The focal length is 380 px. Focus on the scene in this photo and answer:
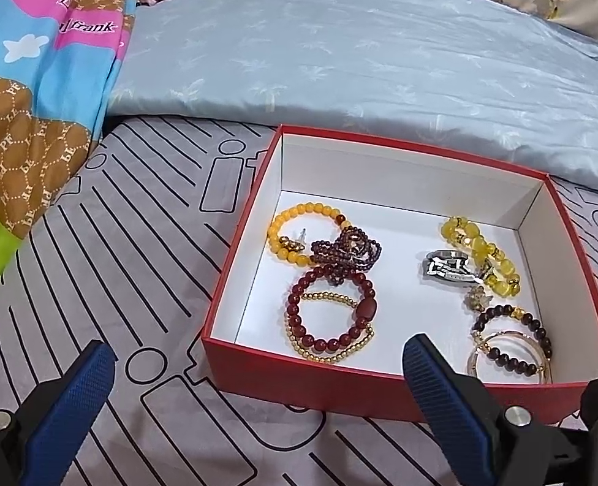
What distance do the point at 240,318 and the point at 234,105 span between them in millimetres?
236

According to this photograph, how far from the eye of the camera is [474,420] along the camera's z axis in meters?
0.073

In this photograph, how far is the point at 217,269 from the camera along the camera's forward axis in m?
0.263

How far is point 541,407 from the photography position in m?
0.166

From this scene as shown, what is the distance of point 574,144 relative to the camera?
372mm

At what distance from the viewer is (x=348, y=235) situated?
0.896 feet

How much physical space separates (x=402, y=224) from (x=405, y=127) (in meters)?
0.117

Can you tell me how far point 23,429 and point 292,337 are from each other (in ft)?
0.586

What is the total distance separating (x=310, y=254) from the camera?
0.278 m

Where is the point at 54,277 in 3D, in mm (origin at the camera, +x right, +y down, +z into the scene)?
(-184, 28, 242)

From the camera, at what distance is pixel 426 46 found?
533 mm

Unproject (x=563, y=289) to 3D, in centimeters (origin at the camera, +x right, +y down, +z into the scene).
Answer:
(19.3, 3.4, 22.3)

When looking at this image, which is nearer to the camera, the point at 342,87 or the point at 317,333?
the point at 317,333

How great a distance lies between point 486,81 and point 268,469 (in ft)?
1.765

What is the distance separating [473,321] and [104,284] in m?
0.265

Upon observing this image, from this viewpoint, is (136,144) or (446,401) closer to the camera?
(446,401)

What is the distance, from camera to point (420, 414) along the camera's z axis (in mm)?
187

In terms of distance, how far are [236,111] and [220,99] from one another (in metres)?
0.022

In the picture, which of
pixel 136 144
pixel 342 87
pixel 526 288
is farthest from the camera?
pixel 342 87

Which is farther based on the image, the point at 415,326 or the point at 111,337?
the point at 415,326

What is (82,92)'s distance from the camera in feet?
1.176

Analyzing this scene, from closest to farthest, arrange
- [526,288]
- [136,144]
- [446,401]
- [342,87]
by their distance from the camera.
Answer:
[446,401] → [526,288] → [136,144] → [342,87]

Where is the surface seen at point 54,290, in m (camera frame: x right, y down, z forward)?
(-0.178, 0.037, 0.234)
